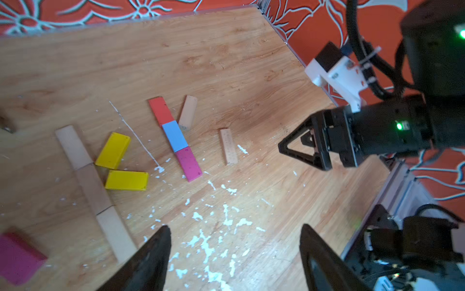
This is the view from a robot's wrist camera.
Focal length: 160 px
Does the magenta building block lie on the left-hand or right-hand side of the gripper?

left

